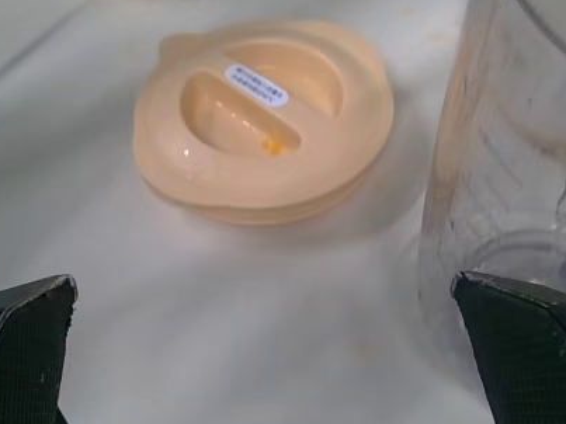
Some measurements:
**What's the camera's distance to the spot at (x=228, y=34)?**
Approx. 309mm.

**Relative to the camera, is the spot at (x=273, y=416) farther off than the spot at (x=3, y=405)? Reply YES or NO.**
YES.

**From the spot at (x=343, y=252), how far is the spot at (x=72, y=148)?**
Approx. 156mm.

**Along the viewing direction, how far away is the spot at (x=72, y=148)?**
Approx. 294mm.

